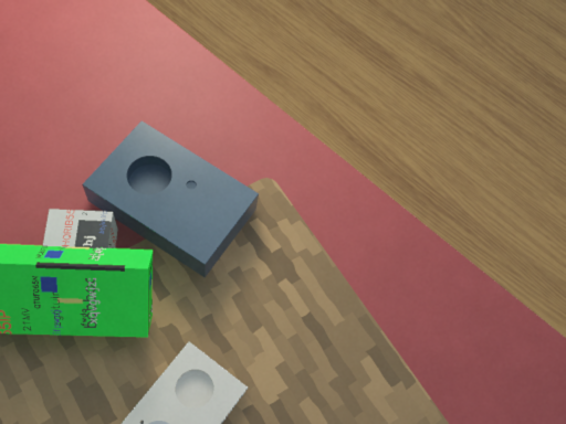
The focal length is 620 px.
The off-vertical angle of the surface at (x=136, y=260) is 48°.
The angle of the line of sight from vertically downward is 26°.
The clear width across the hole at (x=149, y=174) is 2 inches.
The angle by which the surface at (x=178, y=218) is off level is 0°.
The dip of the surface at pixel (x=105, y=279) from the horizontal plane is 48°.
